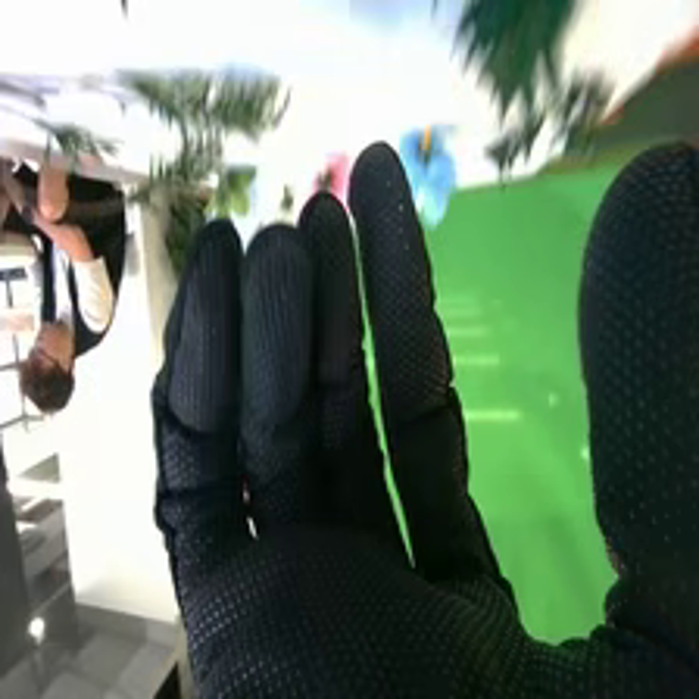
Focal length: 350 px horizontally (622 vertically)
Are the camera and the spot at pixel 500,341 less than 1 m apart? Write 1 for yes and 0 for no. 0
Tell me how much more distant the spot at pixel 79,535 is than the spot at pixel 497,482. around 1.79 m
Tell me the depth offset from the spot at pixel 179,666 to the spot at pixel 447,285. around -1.89 m
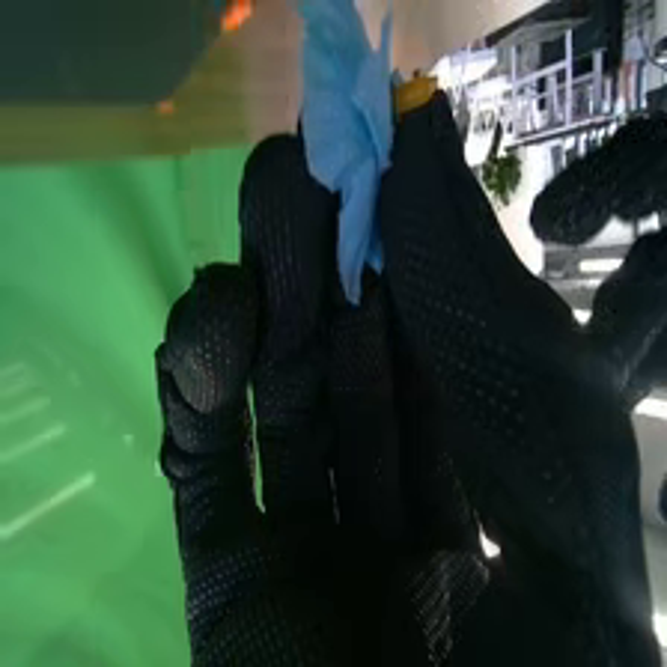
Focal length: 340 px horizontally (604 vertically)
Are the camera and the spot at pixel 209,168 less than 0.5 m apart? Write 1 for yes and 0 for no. 0
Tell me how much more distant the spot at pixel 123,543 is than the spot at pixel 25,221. around 0.21 m
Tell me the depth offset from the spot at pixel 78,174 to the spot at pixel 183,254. around 0.22 m
